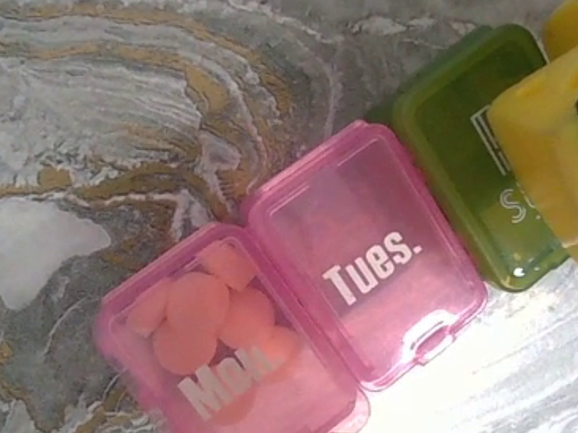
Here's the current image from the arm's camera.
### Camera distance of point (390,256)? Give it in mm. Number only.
102

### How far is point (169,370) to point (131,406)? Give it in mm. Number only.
24

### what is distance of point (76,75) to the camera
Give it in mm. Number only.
111

